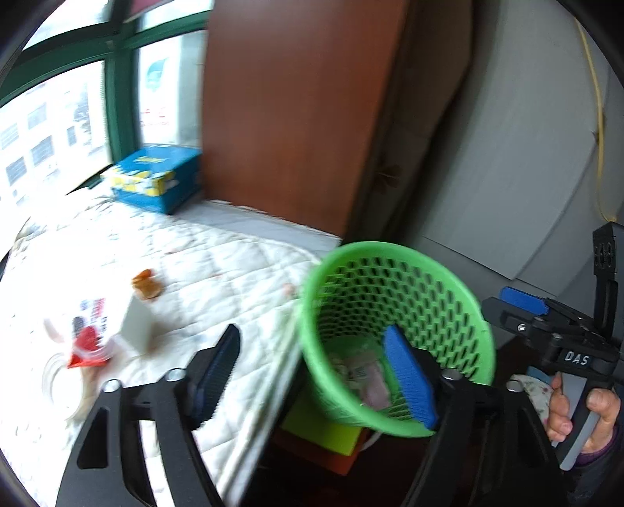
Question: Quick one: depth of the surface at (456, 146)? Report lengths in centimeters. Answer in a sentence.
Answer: The surface at (456, 146) lies at roughly 44.2 cm from the camera.

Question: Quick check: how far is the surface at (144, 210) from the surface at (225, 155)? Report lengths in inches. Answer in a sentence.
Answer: A string stretched from the surface at (144, 210) to the surface at (225, 155) would measure 8.4 in.

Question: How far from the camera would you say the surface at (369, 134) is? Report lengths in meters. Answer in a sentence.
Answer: The surface at (369, 134) lies at roughly 0.289 m from the camera.

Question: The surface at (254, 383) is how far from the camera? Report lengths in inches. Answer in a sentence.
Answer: The range from the camera to the surface at (254, 383) is 9.1 in.

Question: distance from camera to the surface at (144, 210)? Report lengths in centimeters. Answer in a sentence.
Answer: In this image, the depth of the surface at (144, 210) is roughly 40.4 cm.

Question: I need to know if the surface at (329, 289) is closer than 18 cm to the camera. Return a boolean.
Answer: False

